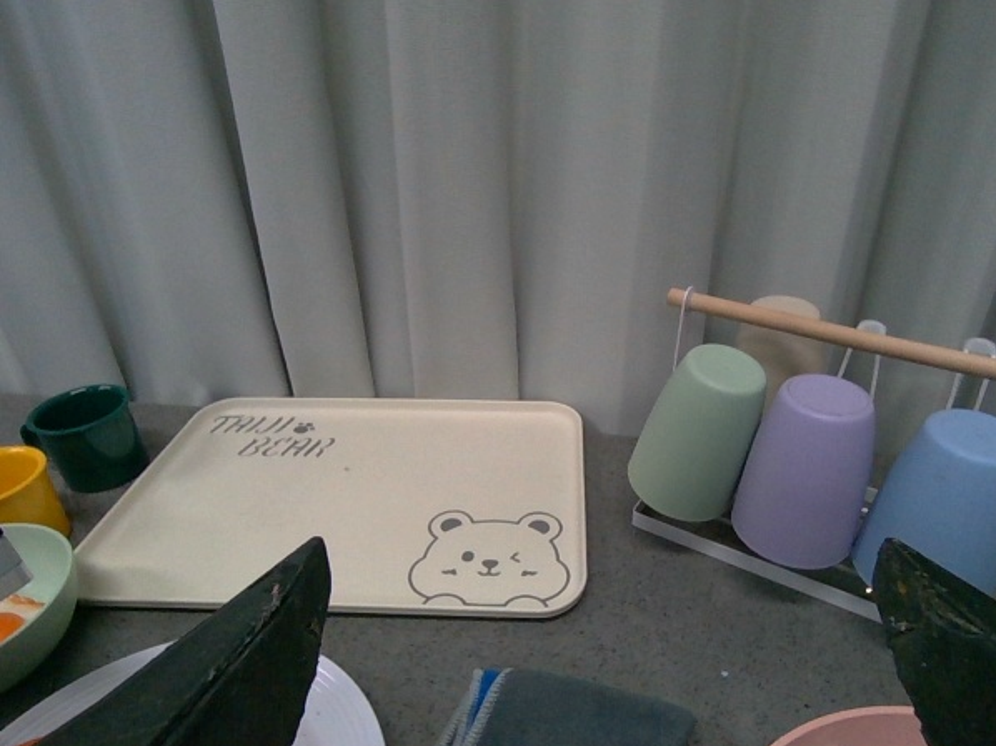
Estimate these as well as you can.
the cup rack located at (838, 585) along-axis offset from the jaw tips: 25 centimeters
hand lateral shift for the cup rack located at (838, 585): right by 20 centimeters
